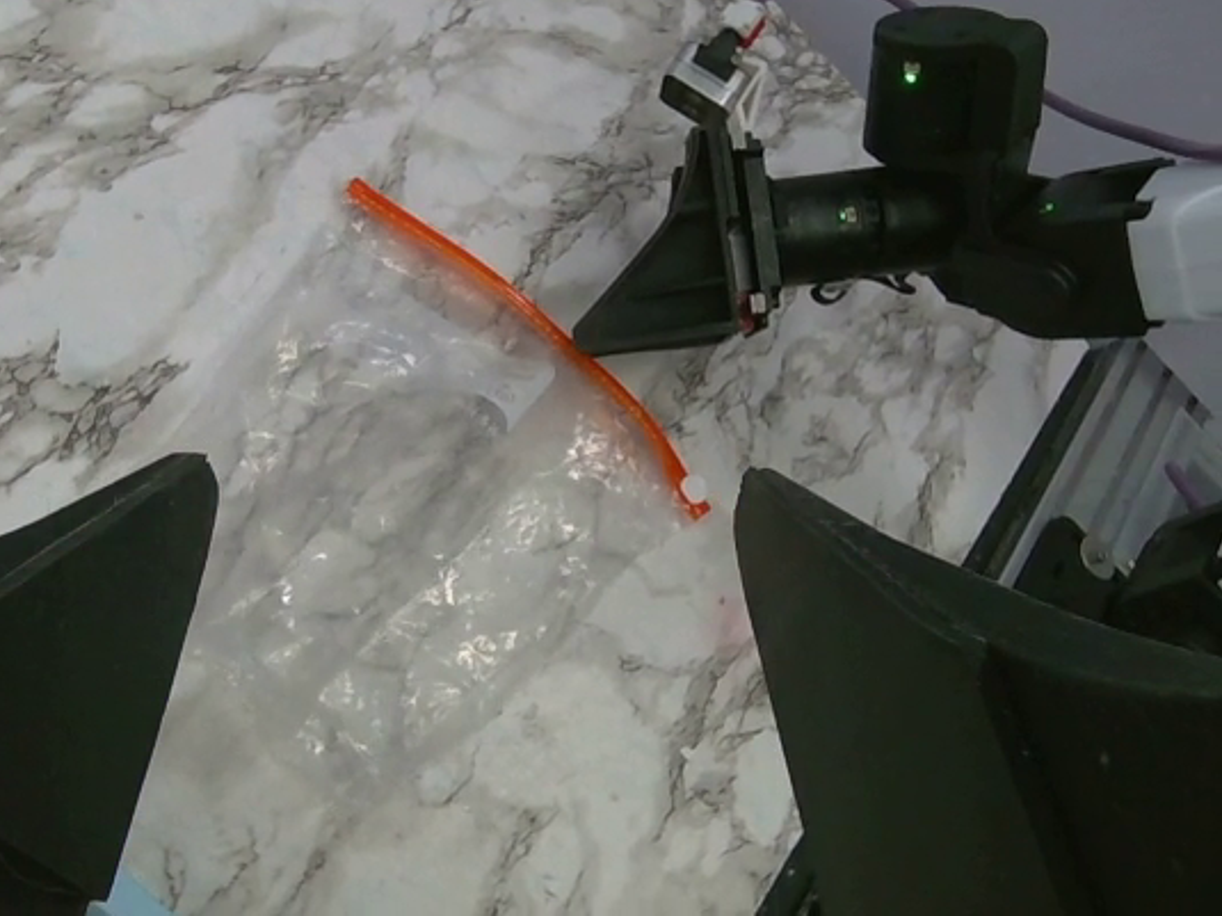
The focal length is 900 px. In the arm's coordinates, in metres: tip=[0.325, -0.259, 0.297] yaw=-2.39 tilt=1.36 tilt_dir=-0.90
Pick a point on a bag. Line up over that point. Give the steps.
Bag: pixel (439, 476)
Where the gripper would land: (252, 695)
Offset right in the image ≈ 0.078 m
Offset up in the image ≈ 0.109 m
Image right, in the arm's axes = (cos(yaw), sin(yaw)) = (cos(-2.39), sin(-2.39)) = (-0.731, -0.683)
Image up, in the arm's axes = (-sin(yaw), cos(yaw)) = (0.683, -0.731)
Move = offset right × image right + offset up × image up = 0.078 × (-0.731, -0.683) + 0.109 × (0.683, -0.731) = (0.017, -0.133) m
New position = tip + move = (0.325, -0.259) + (0.017, -0.133) = (0.342, -0.392) m
Distance to move = √(0.017² + (-0.133)²) = 0.134 m
Lined up to begin with (within 0.02 m)? 0.134 ≥ 0.02, so no
